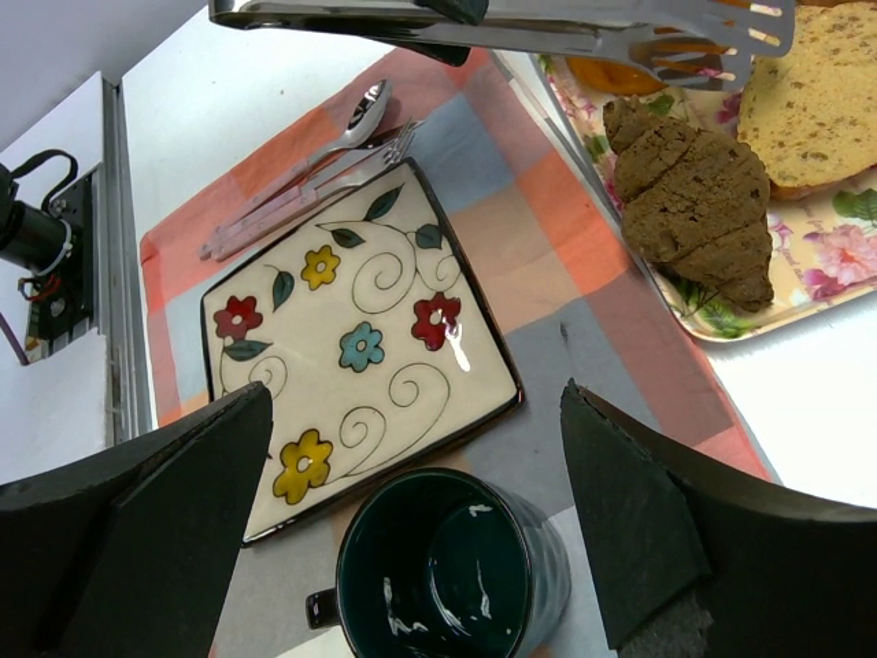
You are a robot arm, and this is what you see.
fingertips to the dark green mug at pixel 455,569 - 17.4 cm
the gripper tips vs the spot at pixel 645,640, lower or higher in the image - higher
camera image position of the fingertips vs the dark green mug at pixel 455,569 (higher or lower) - higher
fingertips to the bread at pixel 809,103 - 26.8 cm
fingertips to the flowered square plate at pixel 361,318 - 22.9 cm
